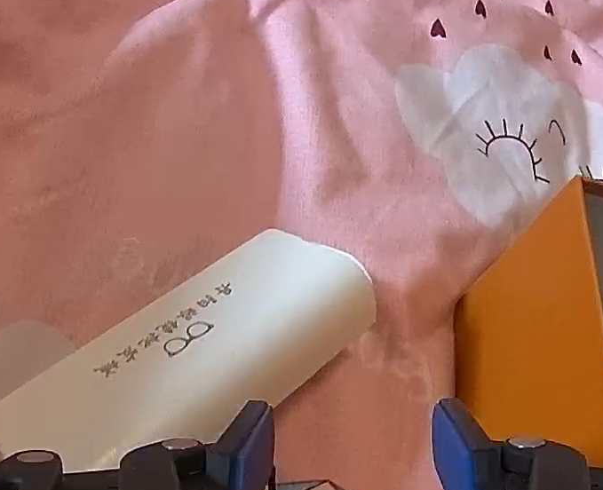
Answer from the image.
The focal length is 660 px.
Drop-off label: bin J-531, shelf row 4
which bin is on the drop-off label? bin J-531
The orange box seen at (536, 359) is how far from the camera? Along the camera's viewing axis, the orange box seen at (536, 359) is 26 centimeters out.
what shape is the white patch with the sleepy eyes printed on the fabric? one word Cloud
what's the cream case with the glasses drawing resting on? on the pink fabric
Depth ordering question: the spot at (543, 293) in front of the cream box seen at (190, 367) relative to the camera? (Y/N) N
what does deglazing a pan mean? loosening browned bits with liquid
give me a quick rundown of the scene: A cream case with dark characters and a glasses drawing lies on pink printed fabric. An orange box is partly in view on the right. The gripper's dark and blue fingers show along the bottom edge.
